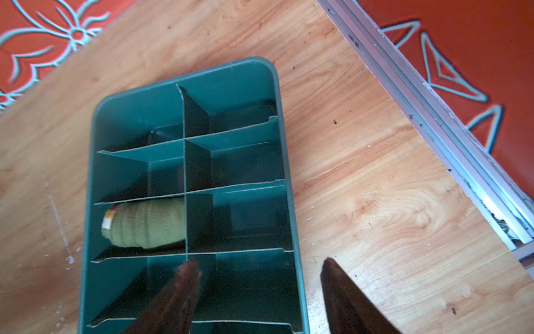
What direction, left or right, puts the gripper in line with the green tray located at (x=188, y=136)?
Left.
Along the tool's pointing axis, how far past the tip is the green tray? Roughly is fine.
Around 154 millimeters.
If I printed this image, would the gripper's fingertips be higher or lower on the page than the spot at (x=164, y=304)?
Higher.
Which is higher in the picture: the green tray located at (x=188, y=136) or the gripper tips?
The green tray located at (x=188, y=136).
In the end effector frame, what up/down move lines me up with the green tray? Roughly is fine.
Up by 12 millimeters.
